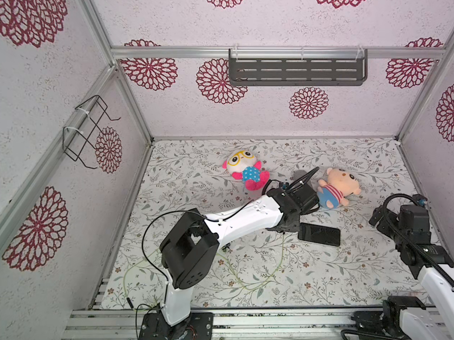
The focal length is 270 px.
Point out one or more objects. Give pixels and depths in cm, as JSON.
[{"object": "aluminium base rail", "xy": [254, 329], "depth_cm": 76.6}]
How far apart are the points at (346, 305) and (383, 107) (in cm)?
80.8
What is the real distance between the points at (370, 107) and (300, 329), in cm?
90.1
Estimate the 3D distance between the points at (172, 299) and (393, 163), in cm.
99.5
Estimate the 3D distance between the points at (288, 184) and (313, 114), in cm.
50.2
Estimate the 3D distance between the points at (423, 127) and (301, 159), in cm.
53.1
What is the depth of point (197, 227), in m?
0.52
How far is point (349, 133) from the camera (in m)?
1.28
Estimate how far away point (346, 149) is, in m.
1.20
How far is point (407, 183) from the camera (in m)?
1.08
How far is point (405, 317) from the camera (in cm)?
62.8
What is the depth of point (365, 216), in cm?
98.2
